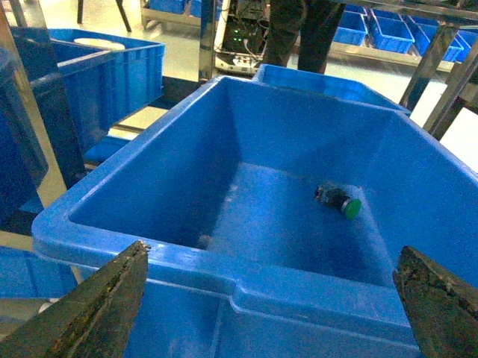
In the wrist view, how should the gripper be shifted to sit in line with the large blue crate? 1.9 centimeters left and 4.3 centimeters down
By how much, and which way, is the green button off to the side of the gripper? 15.2 centimeters right
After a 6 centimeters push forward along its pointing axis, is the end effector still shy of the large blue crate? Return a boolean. false
